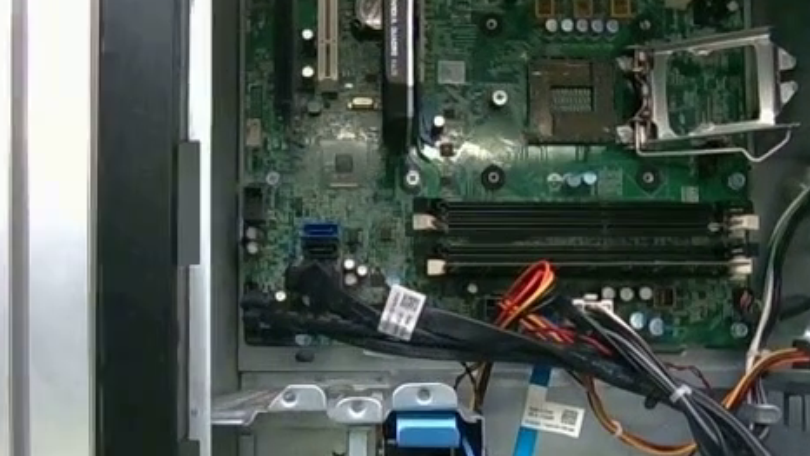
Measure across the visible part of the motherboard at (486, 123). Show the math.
Real size ≈ 23.2 cm
Endpoints: (243, 121), (742, 126)
Size in pixels = √((742 - 243)² + (126 - 121)²) = 499 px
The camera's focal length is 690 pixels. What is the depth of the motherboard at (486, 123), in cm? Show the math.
Depth = focal length × real size / size in pixels = 690 × 23.2 / 499 = 32.1 cm
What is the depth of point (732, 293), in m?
0.331
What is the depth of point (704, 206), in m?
0.327
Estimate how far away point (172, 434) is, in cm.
17.1
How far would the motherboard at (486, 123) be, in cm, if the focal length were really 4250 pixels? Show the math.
Depth = focal length × real size / size in pixels = 4250 × 23.2 / 499 = 197.6 cm
